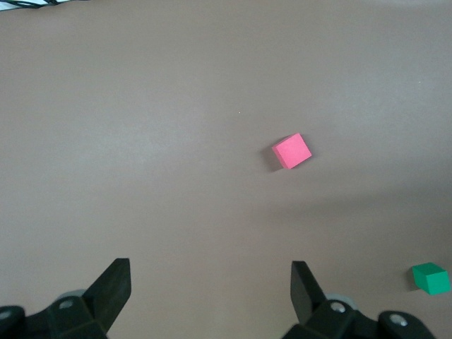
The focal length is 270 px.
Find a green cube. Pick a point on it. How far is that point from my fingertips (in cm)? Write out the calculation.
Where the fingertips would meet: pixel (210, 276), depth ≈ 16.4 cm
Green cube: pixel (431, 277), depth ≈ 62.8 cm
Ahead = object depth − fingertip depth = 62.8 − 16.4 = 46.4 cm
Right of the fingertips ≈ 48.0 cm
Down from the fingertips ≈ 18.0 cm
Straight-line distance = √(ahead² + right² + down²) = √(46.4² + 48.0² + 18.0²) = 69.1 cm
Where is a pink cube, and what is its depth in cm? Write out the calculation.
Position in the image: (291, 151)
Edges: (278, 159), (305, 143)
Apparent size = √((305 − 278)² + (159 − 143)²) = 31 px
True size ≈ 6.7 cm
Distance = focal length × true size / apparent size = 270 × 6.7 / 31 = 58.4 cm
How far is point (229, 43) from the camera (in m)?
0.644
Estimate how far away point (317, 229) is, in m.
0.674
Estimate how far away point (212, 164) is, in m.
0.665
